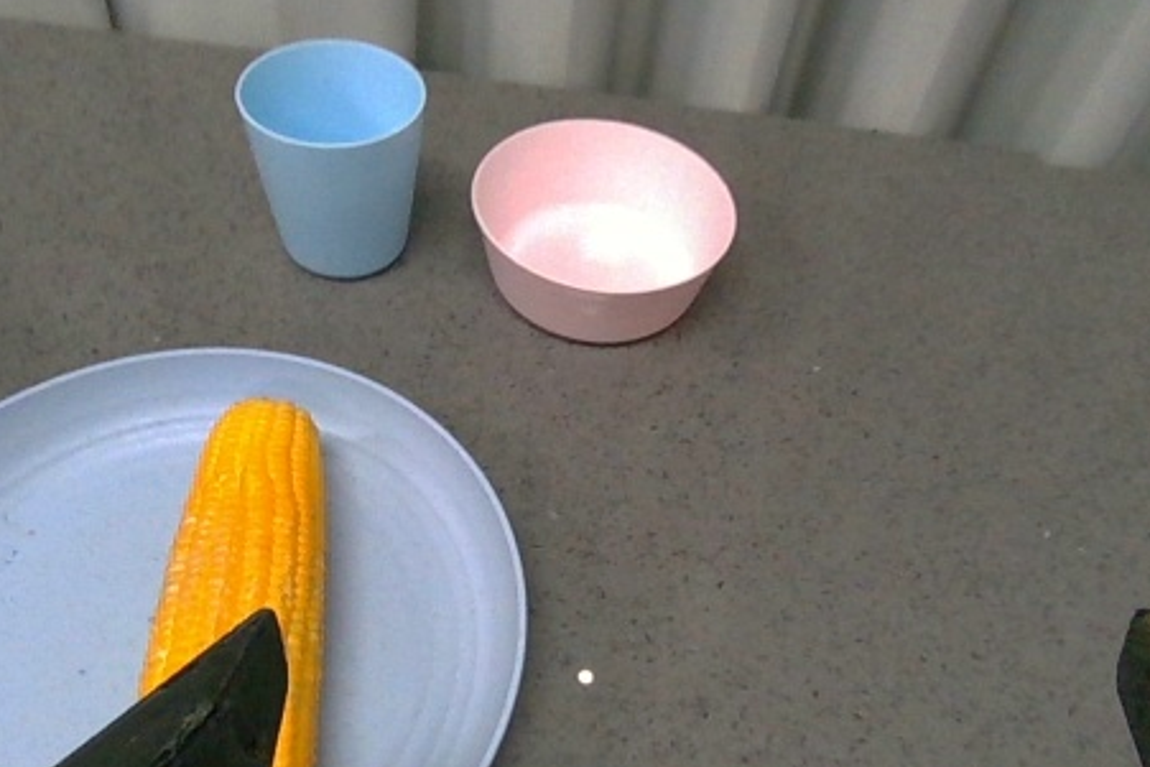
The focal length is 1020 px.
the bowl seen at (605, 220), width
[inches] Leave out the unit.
4.6
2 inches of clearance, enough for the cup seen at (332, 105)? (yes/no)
No
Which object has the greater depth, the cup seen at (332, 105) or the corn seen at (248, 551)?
cup
